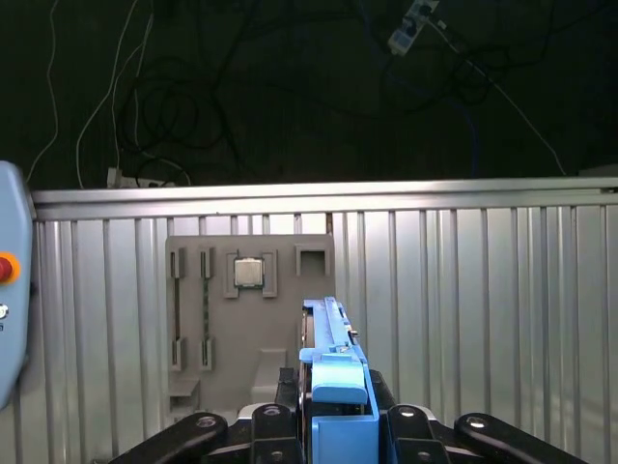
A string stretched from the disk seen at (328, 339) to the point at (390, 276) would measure 13 in.
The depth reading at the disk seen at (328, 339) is 7 in.
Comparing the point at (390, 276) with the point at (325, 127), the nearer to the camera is the point at (390, 276).
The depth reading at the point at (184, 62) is 51 in.
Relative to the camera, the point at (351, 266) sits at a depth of 19 in.
